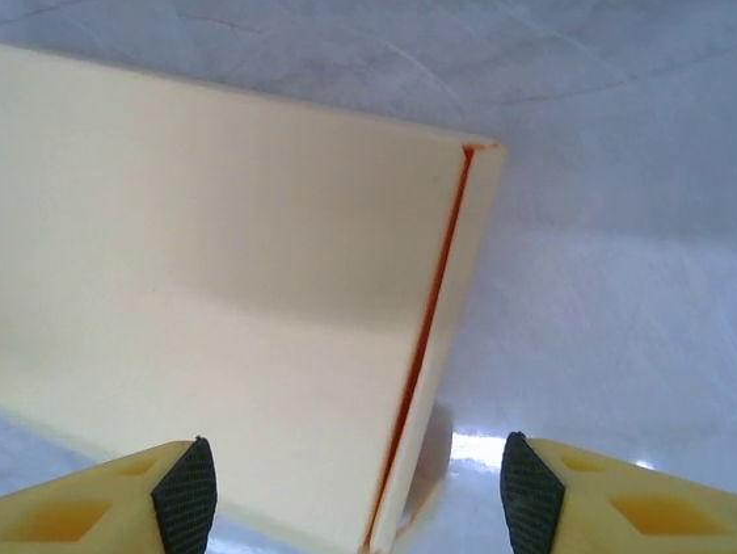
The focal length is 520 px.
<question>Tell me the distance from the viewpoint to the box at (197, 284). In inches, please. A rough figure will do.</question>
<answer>5 inches</answer>
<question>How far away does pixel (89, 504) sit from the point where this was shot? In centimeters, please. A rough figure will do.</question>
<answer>7 centimeters</answer>
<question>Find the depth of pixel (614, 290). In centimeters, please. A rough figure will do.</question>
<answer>14 centimeters</answer>
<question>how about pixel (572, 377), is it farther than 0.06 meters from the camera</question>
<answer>yes</answer>
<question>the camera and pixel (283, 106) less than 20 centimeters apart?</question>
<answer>yes</answer>
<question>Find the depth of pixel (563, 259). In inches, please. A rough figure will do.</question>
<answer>5 inches</answer>
